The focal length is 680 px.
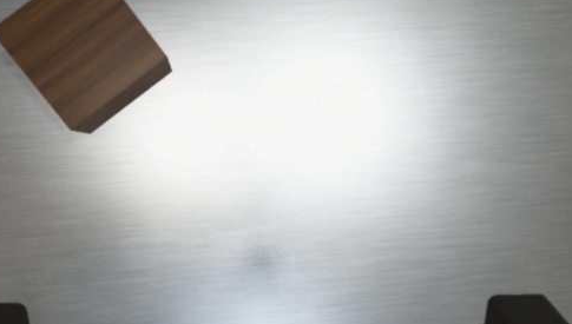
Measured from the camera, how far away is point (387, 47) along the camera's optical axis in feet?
0.82

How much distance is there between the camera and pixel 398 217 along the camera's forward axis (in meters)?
0.25

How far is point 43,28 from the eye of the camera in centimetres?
19.9

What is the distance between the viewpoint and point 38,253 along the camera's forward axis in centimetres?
23.5

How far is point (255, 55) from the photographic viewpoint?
0.798 feet

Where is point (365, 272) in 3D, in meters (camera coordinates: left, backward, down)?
(-0.029, -0.249, 0.041)

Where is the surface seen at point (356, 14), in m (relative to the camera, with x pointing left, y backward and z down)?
(-0.025, -0.247, -0.052)

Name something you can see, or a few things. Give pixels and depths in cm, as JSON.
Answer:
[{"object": "cube", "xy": [84, 48], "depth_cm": 20.1}]

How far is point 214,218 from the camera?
0.794 feet

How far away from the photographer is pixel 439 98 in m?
0.25

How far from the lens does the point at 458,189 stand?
253 mm
